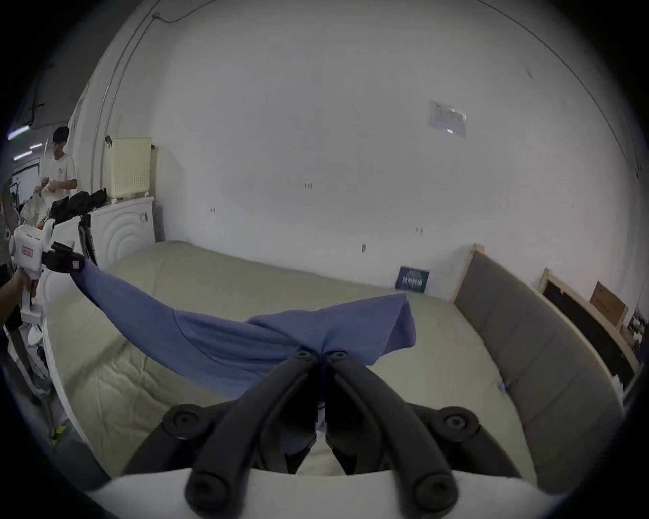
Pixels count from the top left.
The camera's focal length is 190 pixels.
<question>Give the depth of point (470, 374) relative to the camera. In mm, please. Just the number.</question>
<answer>419</answer>
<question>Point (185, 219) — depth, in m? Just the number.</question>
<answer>1.151</answer>
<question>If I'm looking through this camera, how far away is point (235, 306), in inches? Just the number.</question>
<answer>26.1</answer>
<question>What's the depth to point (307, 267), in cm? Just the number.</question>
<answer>108.5</answer>
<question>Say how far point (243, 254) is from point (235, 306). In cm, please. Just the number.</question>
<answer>54.7</answer>
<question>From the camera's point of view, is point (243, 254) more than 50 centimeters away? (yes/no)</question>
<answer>yes</answer>
